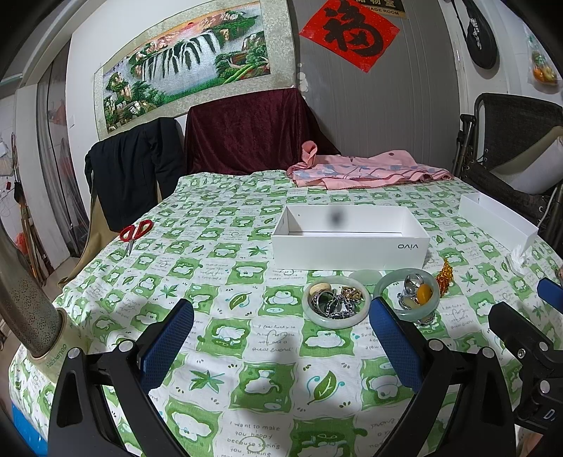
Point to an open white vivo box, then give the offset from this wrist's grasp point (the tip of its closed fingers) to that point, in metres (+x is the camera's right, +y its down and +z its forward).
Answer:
(350, 243), offset (0.075, -0.031, 0.099)

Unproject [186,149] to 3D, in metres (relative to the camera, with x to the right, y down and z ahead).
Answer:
(-0.358, -0.334, 0.701)

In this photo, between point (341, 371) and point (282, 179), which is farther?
point (282, 179)

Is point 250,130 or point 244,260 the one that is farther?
point 250,130

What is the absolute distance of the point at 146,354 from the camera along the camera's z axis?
0.197 ft

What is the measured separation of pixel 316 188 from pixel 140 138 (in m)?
0.804

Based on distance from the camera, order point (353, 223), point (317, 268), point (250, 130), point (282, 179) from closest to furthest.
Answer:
point (317, 268) < point (353, 223) < point (282, 179) < point (250, 130)

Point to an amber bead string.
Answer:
(444, 276)

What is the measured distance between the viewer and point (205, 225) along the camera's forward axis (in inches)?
15.58

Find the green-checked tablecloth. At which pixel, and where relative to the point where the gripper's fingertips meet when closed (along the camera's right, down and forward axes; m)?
(267, 380), offset (-0.011, 0.072, 0.008)

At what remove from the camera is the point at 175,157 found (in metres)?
0.795

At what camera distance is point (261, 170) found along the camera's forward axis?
2.304ft

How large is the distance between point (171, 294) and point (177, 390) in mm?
129

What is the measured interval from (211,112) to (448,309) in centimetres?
80.8

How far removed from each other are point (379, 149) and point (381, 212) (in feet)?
2.192

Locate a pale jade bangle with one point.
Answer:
[336, 322]

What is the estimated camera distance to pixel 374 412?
0.337 feet

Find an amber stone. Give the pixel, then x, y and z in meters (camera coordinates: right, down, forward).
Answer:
(424, 292), at (0.134, 0.050, 0.168)

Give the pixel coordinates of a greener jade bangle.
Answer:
(387, 281)

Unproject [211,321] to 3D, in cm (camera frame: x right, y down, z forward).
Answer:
(-7.0, 8.2, 19.6)

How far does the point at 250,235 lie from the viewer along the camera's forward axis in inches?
13.52

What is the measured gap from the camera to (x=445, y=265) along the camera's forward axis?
0.199m

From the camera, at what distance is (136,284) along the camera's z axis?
250mm
